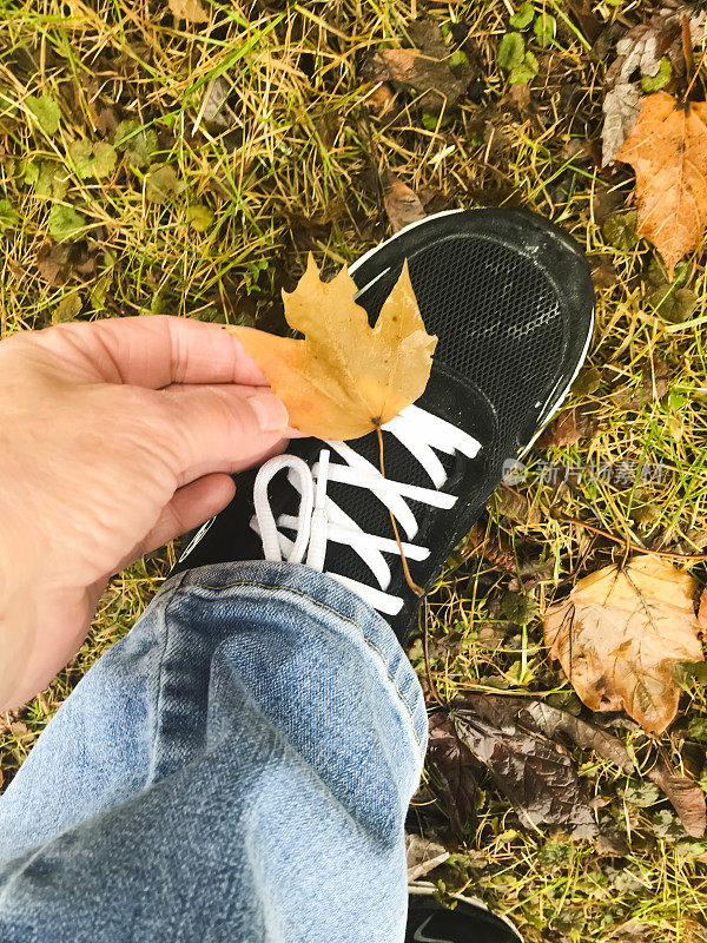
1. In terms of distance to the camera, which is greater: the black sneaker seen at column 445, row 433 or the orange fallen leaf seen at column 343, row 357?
It would be the black sneaker.
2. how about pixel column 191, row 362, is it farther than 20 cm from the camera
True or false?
true
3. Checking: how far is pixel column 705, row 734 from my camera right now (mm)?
387 mm, roughly.
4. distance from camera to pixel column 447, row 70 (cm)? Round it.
Looks like 36 cm.
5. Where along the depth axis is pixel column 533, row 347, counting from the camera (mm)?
About 366 mm from the camera.
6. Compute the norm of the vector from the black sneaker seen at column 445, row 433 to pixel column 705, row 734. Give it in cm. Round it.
The distance is about 18 cm.
